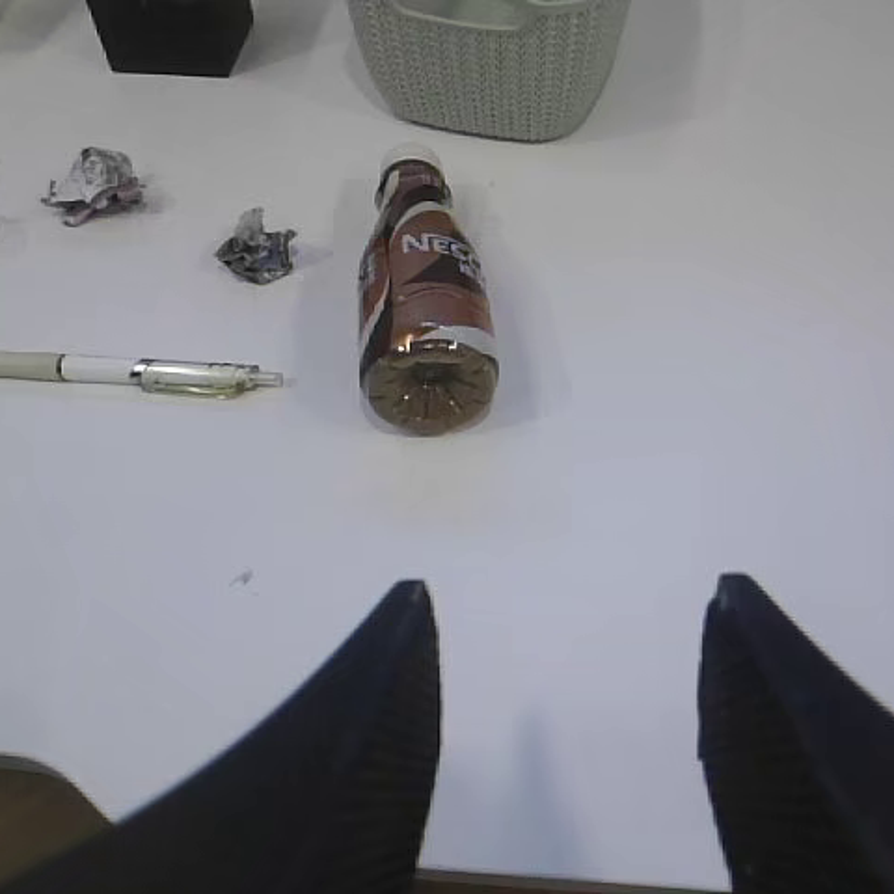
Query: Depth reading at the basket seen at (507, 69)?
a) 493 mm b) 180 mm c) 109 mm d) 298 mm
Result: a
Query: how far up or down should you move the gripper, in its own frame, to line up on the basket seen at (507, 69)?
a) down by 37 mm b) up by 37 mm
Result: b
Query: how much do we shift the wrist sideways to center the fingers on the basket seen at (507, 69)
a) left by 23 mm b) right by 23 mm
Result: a
